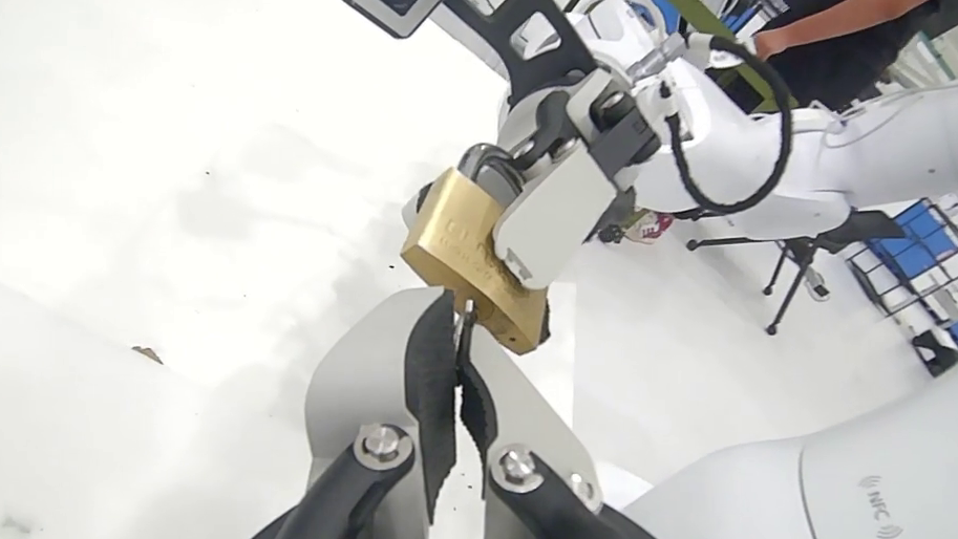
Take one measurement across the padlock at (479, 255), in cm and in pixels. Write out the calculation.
Real span ≈ 4.5 cm
Endpoints: (421, 208), (547, 310)
Span in the image = √((547 - 421)² + (310 - 208)²) = 162 px
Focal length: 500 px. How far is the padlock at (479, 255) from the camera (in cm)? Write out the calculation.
Distance from the camera = focal length · real span / span in the image = 500 · 4.5 / 162 = 13.9 cm
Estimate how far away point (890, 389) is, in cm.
375.7
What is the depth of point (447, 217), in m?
0.128
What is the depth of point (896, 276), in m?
4.491
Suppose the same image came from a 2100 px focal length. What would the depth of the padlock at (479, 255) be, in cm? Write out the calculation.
Distance from the camera = focal length · real span / span in the image = 2100 · 4.5 / 162 = 58.3 cm
